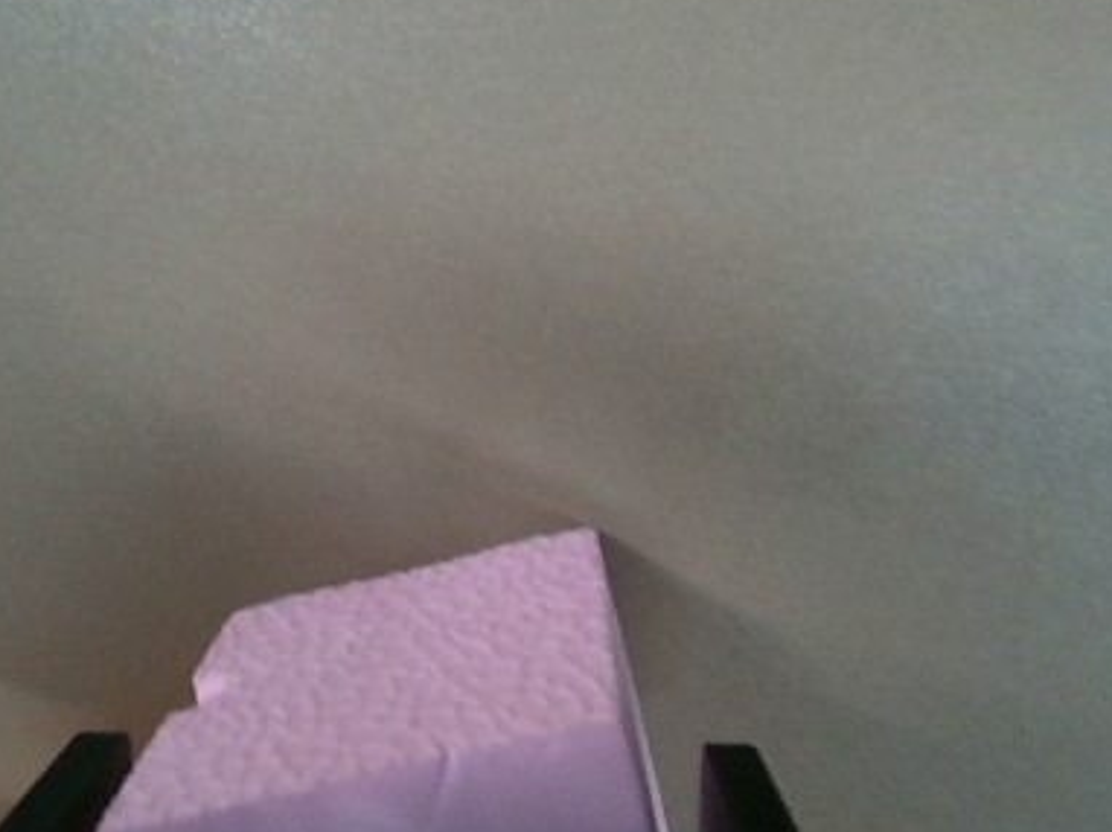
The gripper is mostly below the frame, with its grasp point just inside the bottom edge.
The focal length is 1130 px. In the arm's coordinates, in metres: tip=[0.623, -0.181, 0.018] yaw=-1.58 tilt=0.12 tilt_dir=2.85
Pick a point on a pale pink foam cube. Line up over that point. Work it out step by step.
Pale pink foam cube: at (420, 813)
Where the gripper would land: (415, 814)
Gap right in the image ≈ 0.005 m
Gap up in the image ≈ 0.025 m
Image right, in the arm's axes = (cos(yaw), sin(yaw)) = (cos(-1.58), sin(-1.58)) = (-0.009, -1.000)
Image up, in the arm's axes = (-sin(yaw), cos(yaw)) = (1.000, -0.009)
Move = gap right * image right + gap up * image up = 0.005 * (-0.009, -1.000) + 0.025 * (1.000, -0.009) = (0.025, -0.005) m
Goal = tip + move = (0.623, -0.181) + (0.025, -0.005) = (0.648, -0.186) m
Length of the move = sqrt(0.025^2 + (-0.005)^2) = 0.025 m
Lined up before the move (within 0.02 m)? 0.025 >= 0.02, so no
